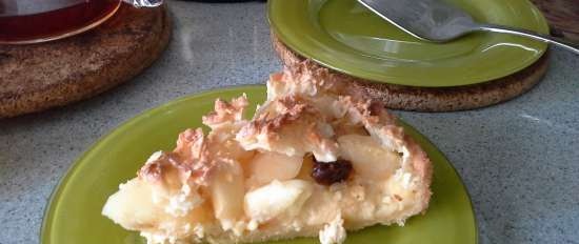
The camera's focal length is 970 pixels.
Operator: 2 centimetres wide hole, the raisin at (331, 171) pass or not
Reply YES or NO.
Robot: YES
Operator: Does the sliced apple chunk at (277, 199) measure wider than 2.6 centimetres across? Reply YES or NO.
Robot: NO
